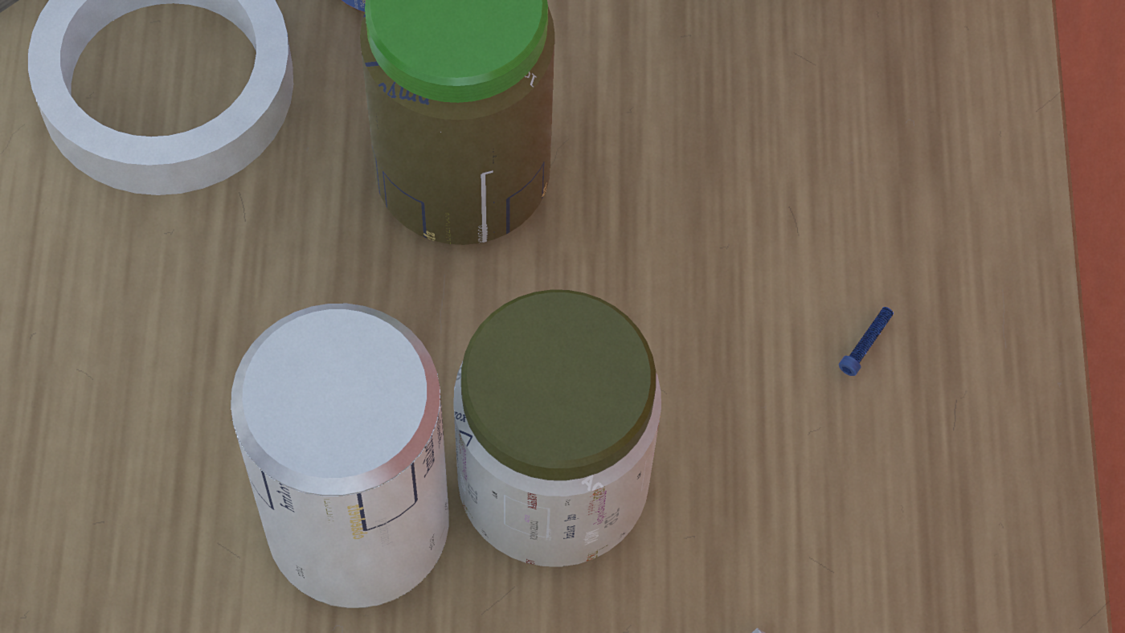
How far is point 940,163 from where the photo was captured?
2.895 ft

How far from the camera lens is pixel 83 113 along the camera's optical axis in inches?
33.70

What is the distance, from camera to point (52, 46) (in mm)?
868

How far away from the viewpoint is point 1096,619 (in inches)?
31.64

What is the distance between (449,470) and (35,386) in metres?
0.158

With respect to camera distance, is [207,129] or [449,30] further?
[207,129]

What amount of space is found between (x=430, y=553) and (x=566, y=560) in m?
0.049

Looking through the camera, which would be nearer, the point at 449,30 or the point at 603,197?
the point at 449,30

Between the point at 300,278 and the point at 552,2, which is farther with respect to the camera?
the point at 552,2

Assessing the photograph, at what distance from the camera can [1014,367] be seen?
0.845m

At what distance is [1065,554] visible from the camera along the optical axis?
2.670ft

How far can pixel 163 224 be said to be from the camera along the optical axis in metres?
0.863

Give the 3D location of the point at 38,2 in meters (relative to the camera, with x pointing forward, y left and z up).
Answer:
(0.905, 0.212, 0.127)

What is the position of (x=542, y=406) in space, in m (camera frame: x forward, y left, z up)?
(0.729, 0.006, -0.029)

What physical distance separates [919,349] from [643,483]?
0.451 ft

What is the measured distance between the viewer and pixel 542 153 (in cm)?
82.9

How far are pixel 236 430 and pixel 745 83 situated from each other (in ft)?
0.962
